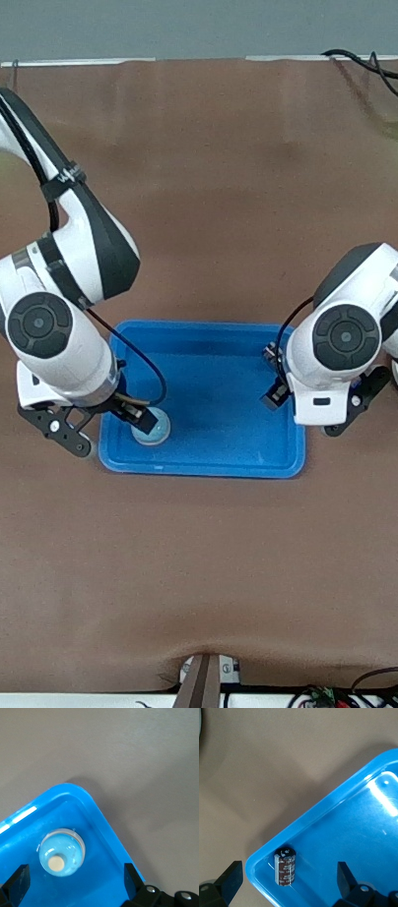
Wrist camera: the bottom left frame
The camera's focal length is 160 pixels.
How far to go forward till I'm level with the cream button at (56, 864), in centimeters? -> 3.1 cm
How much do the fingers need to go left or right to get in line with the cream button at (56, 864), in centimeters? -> 2.7 cm to the left
